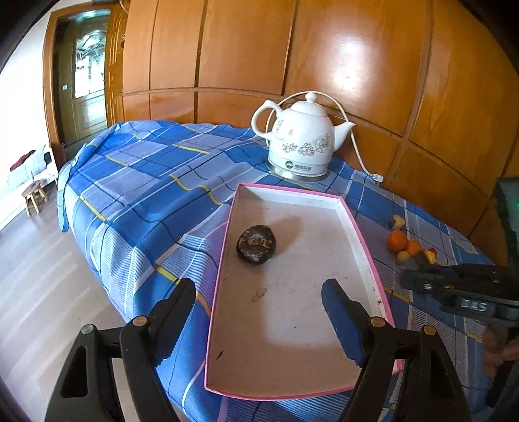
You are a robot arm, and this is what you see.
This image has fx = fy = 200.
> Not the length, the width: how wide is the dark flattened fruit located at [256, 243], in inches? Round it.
Approximately 2 inches
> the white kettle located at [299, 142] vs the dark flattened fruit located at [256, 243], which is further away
The white kettle
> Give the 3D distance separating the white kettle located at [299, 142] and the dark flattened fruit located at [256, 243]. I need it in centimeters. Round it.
Approximately 25 centimeters
